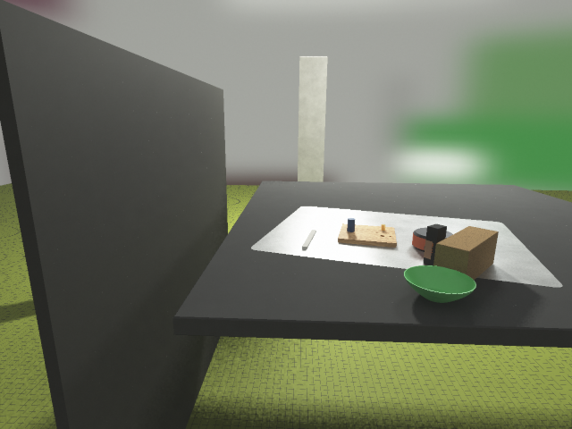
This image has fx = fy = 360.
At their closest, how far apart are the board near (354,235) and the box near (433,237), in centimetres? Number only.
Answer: 9
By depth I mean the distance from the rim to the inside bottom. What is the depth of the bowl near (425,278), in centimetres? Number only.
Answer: 3
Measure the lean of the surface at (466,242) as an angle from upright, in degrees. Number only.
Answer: 90
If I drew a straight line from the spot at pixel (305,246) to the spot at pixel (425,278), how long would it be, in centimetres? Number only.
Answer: 26
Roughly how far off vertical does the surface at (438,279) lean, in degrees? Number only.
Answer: 48
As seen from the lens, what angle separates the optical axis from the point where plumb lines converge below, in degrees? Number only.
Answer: 75
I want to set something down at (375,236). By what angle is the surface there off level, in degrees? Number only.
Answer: 0
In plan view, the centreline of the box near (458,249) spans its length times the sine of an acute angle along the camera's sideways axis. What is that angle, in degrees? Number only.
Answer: 45
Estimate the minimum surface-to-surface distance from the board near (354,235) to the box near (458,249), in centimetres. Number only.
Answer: 13
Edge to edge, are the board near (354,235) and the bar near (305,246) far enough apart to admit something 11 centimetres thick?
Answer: no
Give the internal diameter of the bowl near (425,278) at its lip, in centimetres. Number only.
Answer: 10
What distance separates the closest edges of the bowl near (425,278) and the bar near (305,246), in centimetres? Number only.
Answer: 23
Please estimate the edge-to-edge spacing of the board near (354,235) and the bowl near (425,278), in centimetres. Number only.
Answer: 18
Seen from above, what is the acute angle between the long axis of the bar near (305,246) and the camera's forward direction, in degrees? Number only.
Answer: 13
